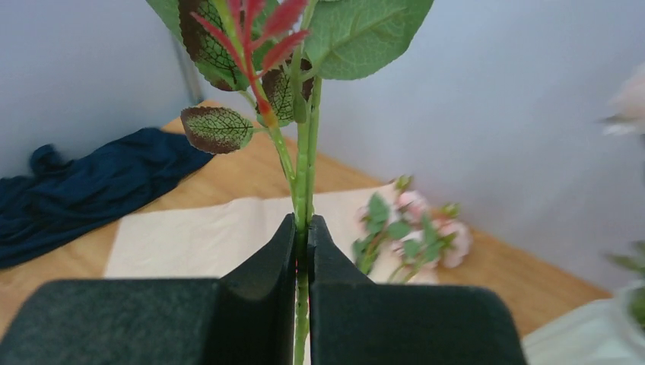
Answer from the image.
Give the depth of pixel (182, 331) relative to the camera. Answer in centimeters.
3.0 cm.
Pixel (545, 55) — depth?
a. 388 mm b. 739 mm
a.
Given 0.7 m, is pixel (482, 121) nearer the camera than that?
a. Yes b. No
a.
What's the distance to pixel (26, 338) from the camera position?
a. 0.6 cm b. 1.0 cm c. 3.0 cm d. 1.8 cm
c.
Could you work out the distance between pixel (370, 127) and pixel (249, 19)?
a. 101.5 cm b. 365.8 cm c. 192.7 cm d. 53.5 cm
d.
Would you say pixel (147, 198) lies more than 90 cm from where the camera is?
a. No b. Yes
a.
